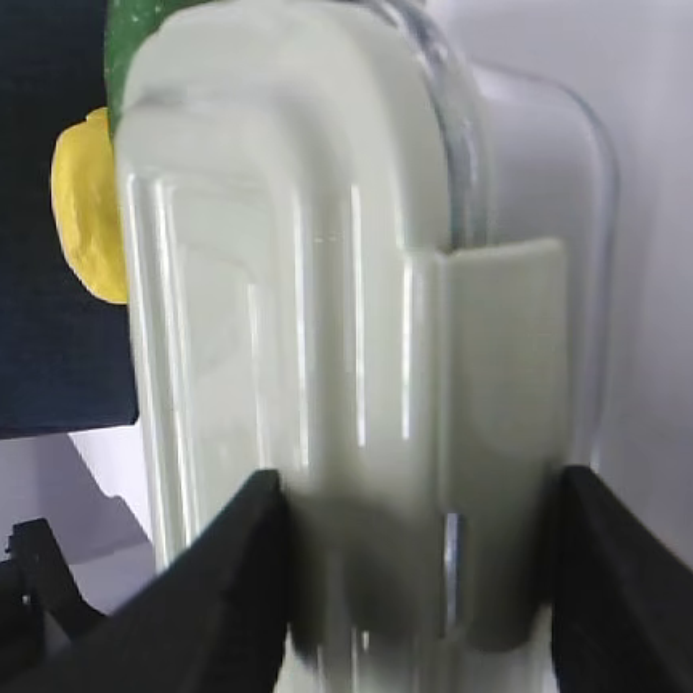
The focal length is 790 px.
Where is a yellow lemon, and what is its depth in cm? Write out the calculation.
Location: (85, 204)
Edge pixels: (76, 125), (95, 296)
Size in pixels = √((95 − 76)² + (296 − 125)²) = 172 px
Real size ≈ 6.0 cm
Depth = focal length × real size ÷ size in pixels = 790 × 6.0 ÷ 172 = 27.6 cm
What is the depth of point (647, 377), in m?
0.13
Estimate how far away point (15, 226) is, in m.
0.30
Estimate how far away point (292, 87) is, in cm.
9.6
